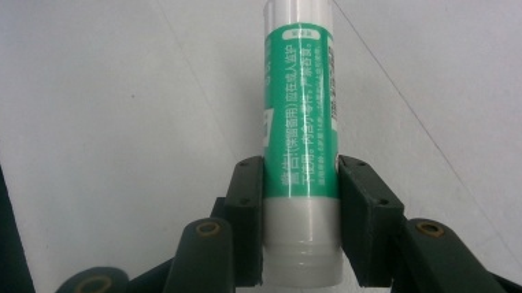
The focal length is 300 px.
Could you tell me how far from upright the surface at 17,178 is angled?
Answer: 90 degrees
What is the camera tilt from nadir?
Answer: 19 degrees
